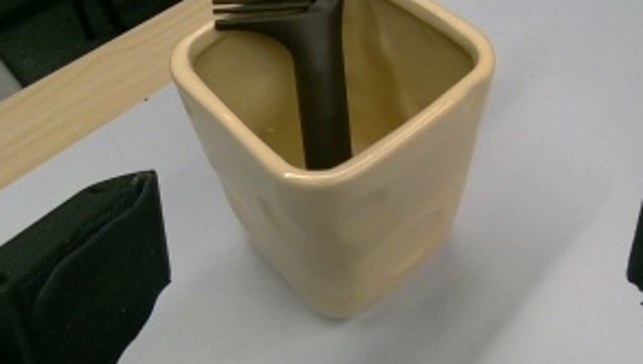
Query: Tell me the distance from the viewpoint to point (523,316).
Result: Around 0.201 m.
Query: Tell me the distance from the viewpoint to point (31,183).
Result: Around 0.275 m.
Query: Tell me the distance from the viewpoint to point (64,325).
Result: Around 0.067 m.
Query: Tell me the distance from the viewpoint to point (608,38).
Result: Around 0.298 m.
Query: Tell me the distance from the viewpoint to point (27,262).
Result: Around 0.065 m.
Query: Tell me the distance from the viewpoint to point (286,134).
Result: Around 0.208 m.
